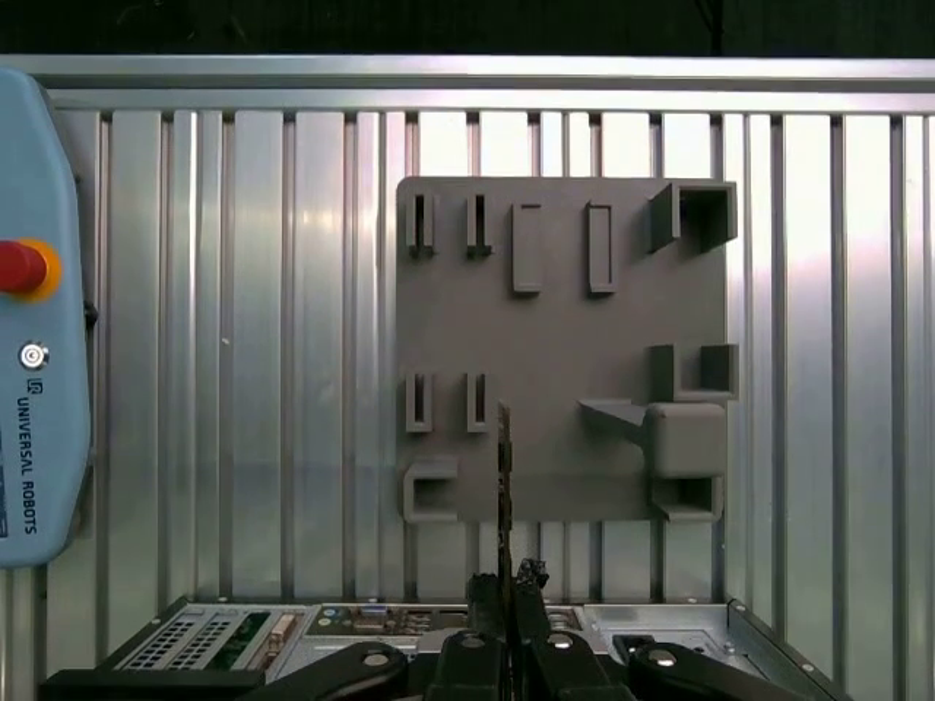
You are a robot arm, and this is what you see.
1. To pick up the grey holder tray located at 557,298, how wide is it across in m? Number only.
0.200
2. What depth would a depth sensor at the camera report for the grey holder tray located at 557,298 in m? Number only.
0.364
